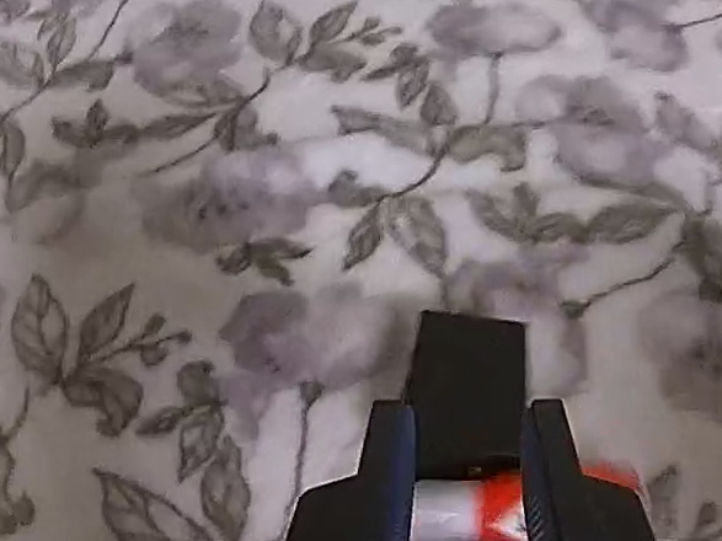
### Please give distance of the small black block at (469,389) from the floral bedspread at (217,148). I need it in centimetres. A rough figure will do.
My estimate is 16 cm.

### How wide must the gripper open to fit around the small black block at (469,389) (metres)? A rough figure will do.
0.04 m

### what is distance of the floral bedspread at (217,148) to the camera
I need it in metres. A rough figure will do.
The depth is 0.32 m.

